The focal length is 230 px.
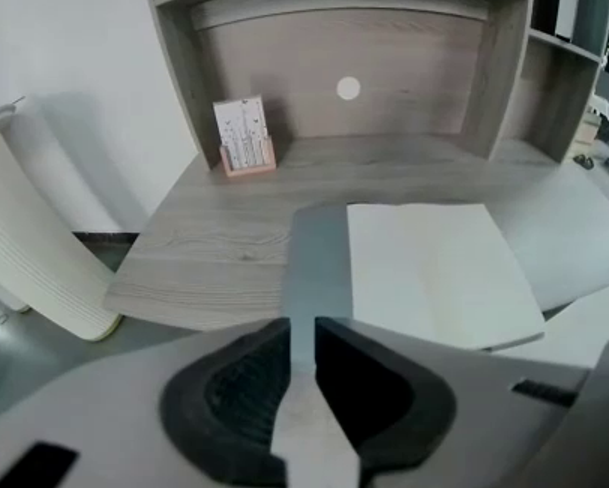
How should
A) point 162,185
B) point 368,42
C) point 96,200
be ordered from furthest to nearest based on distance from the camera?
point 96,200 > point 162,185 > point 368,42

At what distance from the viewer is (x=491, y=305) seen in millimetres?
218

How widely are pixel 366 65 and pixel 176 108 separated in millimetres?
468

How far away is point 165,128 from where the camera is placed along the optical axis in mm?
497

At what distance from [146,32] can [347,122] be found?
1.704 feet

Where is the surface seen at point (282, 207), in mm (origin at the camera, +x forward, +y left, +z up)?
(361, 35, 58)

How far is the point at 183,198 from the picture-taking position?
0.405m

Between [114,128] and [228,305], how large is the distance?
65.3cm

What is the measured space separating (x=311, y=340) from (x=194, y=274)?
181mm

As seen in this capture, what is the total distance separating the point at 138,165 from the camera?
595mm

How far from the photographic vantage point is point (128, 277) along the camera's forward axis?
297 mm

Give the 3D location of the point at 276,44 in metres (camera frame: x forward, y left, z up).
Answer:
(0.348, 0.056, 0.400)

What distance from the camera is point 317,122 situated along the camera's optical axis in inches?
19.13

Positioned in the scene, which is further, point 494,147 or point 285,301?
point 494,147

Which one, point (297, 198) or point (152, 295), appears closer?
point (152, 295)

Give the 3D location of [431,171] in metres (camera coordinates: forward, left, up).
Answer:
(0.387, -0.246, 0.133)

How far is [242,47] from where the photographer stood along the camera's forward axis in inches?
13.82

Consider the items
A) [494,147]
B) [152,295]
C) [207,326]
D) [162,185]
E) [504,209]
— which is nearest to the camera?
[207,326]

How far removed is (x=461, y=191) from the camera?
345mm

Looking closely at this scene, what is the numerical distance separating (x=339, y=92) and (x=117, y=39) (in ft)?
1.810

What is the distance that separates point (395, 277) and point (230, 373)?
235mm

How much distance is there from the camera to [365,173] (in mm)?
401

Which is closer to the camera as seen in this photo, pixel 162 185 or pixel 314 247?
pixel 314 247
